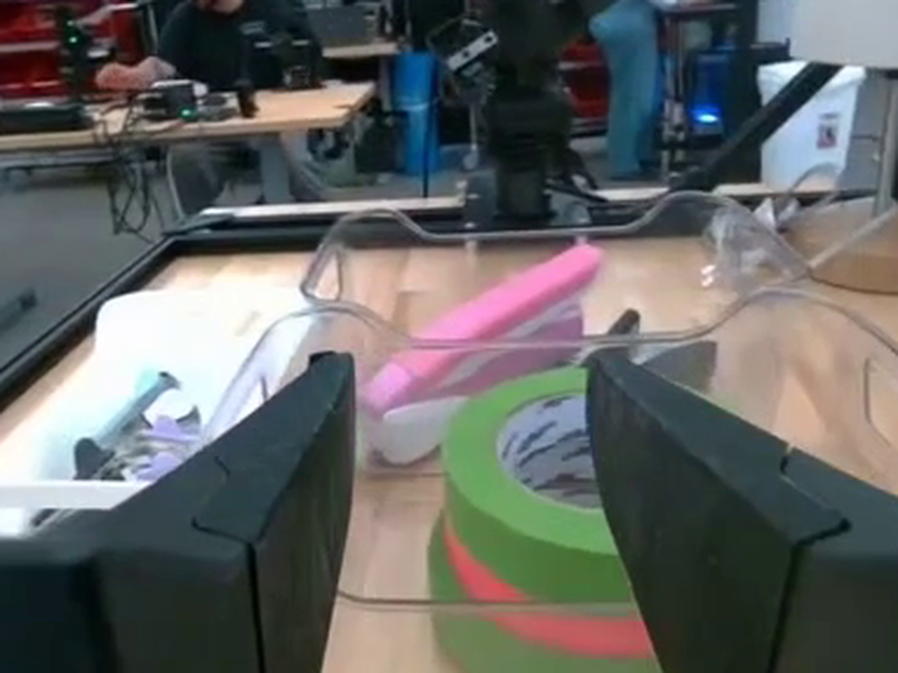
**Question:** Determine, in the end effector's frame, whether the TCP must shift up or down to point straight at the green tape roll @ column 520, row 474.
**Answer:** down

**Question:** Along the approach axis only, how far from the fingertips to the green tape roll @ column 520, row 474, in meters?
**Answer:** 0.16 m

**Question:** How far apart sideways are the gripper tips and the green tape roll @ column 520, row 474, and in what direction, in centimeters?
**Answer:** 3 cm to the right

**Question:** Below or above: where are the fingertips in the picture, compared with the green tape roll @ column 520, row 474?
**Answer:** above

